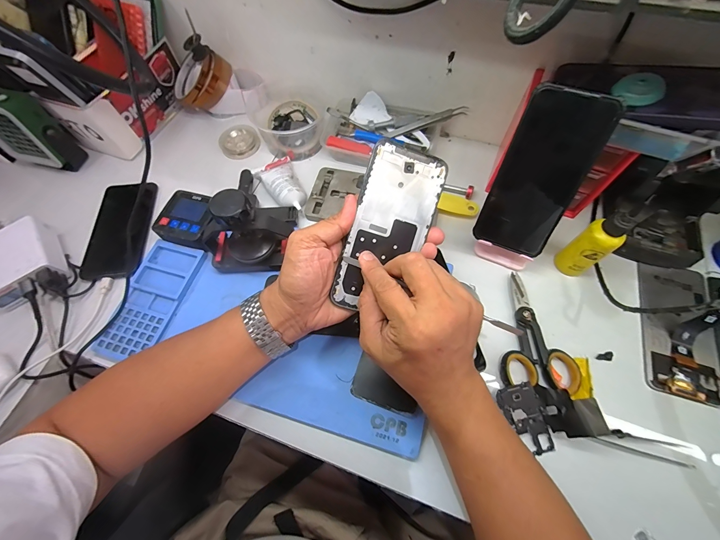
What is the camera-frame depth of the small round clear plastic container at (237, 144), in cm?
49.7
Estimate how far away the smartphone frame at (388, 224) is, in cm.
29.3
